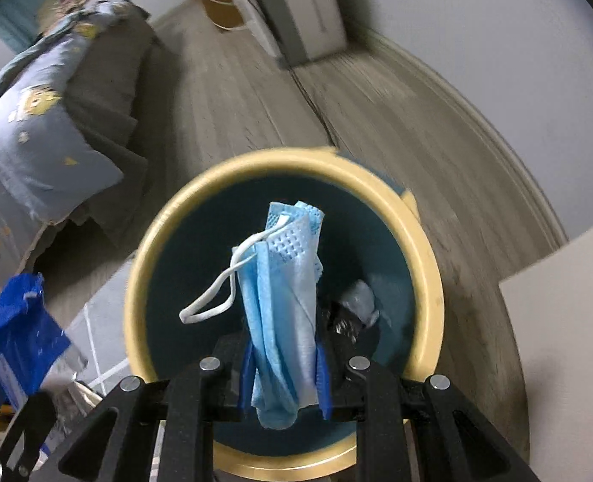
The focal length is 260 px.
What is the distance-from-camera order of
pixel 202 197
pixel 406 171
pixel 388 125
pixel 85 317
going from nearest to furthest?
1. pixel 202 197
2. pixel 85 317
3. pixel 406 171
4. pixel 388 125

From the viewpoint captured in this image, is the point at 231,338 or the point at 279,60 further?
the point at 279,60

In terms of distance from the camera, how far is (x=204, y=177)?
22.3 cm

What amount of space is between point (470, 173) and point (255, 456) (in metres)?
0.545

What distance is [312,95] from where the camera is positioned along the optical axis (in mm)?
597

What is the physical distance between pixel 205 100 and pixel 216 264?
2.263 ft

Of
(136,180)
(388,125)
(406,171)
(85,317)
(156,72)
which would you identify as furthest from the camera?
(156,72)

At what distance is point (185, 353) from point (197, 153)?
21.80 inches

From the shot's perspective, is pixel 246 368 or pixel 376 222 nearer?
pixel 246 368

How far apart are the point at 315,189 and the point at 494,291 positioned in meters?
0.360

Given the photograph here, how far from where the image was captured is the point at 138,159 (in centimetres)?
57.9

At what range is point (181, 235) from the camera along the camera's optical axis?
0.773 ft

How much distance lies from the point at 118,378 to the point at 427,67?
77.7 centimetres

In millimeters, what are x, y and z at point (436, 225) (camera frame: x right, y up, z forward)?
(244, 29, 409)

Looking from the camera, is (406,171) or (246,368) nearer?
(246,368)

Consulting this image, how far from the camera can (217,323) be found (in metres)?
0.304

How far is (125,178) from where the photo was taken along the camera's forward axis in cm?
57.1

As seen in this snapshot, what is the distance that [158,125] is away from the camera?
30.19 inches

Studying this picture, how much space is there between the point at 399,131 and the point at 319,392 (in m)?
0.546

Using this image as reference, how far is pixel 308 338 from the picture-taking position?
0.088 meters

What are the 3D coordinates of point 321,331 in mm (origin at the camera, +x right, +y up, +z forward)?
(9, -33, 92)

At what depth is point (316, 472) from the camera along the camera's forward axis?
0.118 meters

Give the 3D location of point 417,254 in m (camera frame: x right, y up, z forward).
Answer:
(0.076, -0.008, 0.152)
